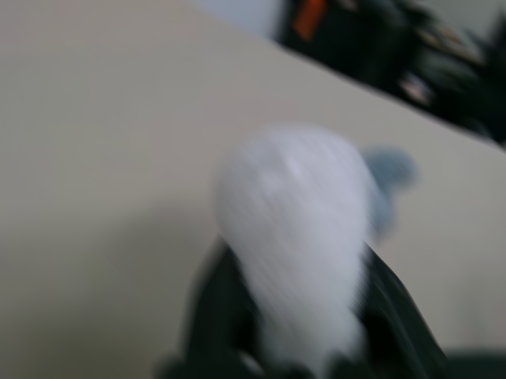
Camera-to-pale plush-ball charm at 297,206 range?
2.5 in.
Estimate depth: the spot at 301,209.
2.5 in.
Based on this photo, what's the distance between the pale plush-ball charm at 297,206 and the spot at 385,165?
1.9 in.
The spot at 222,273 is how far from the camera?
2.6 in.
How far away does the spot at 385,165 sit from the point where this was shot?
3.9 in.
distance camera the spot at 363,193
2.8 in.
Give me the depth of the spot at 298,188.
2.6 in.
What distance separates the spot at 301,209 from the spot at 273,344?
1.1 in.
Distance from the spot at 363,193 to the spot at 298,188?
0.7 in.
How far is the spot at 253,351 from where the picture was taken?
2.5 in.
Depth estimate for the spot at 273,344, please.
2.4 in.
